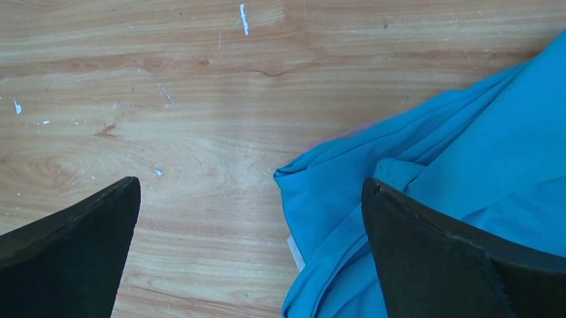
<question>Need to know: does aligning with the cloth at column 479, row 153 require a leftward move of the jaws? Yes or no?</question>
<answer>no</answer>
<question>In the approach direction, what's the distance between the fingertips and the cloth, in cm?</question>
<answer>4.3cm</answer>
